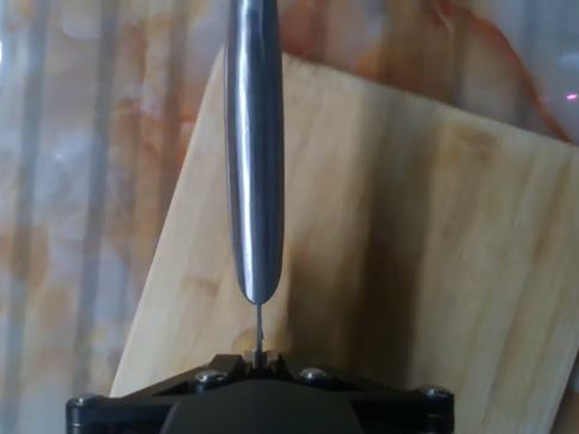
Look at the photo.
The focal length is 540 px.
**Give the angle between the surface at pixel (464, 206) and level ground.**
0°

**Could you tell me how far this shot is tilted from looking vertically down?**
3°

